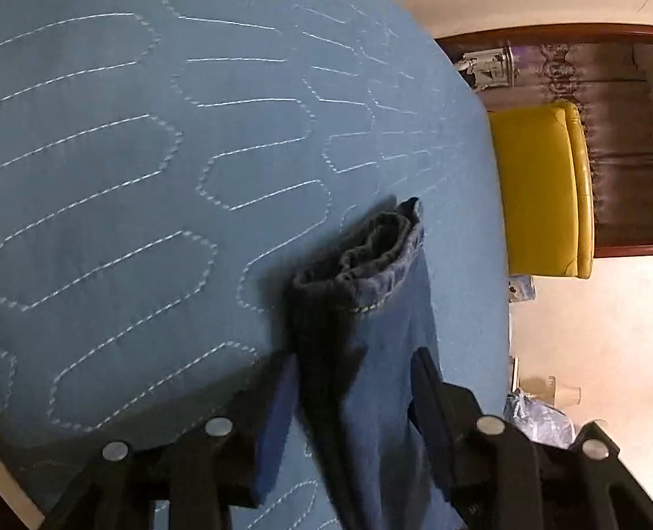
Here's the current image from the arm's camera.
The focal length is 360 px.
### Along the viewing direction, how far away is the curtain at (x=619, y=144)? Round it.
around 7 feet

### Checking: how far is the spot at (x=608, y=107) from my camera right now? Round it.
around 7 feet

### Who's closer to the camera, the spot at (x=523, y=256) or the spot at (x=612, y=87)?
the spot at (x=523, y=256)

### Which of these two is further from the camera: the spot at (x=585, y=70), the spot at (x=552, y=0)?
the spot at (x=585, y=70)

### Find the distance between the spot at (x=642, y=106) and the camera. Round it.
around 6 feet

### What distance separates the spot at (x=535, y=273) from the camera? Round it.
around 5 feet

